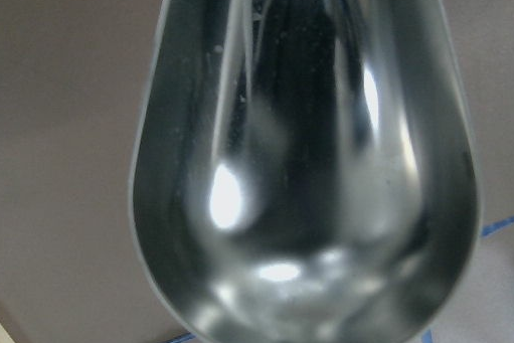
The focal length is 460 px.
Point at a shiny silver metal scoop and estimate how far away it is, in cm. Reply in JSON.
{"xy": [305, 203], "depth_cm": 13.3}
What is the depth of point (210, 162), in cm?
13.7
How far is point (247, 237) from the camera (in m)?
0.132
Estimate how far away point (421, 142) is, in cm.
14.0
